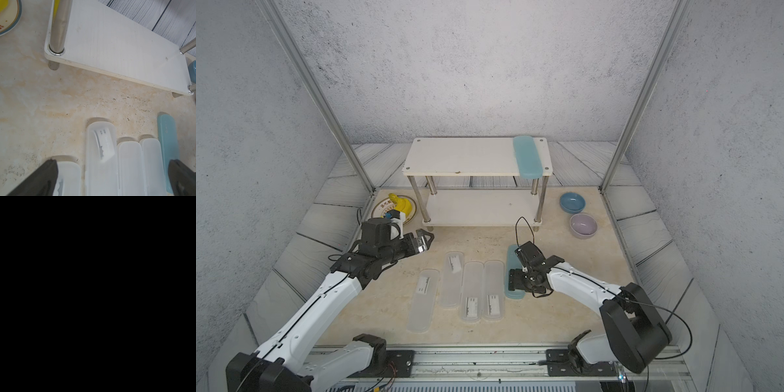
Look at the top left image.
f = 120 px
Question: How much farther forward along the gripper's axis is the plate near (x=11, y=23) than the fingertips?
1) 36 millimeters
2) 66 millimeters
3) 221 millimeters
4) 121 millimeters
Answer: 3) 221 millimeters

Question: If the end effector should aim straight at the plate near (x=11, y=23), what in-plane move is needed?
1) left 201 millimeters; down 99 millimeters
2) right 201 millimeters; down 99 millimeters
3) right 201 millimeters; up 99 millimeters
4) left 201 millimeters; up 99 millimeters
Answer: 4) left 201 millimeters; up 99 millimeters

